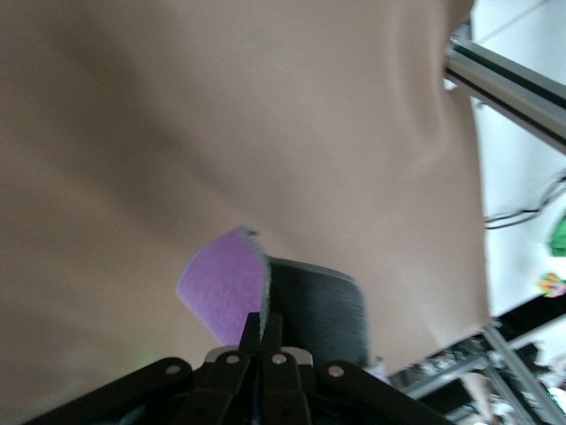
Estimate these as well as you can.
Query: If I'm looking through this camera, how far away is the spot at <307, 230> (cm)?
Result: about 61.4 centimetres
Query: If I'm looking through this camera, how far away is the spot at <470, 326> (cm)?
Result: about 123.6 centimetres
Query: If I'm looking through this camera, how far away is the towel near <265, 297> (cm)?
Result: about 16.3 centimetres
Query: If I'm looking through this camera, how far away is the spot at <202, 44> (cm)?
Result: about 36.6 centimetres
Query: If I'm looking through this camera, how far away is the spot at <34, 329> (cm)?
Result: about 57.0 centimetres
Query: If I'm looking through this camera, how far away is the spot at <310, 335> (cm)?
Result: about 18.2 centimetres
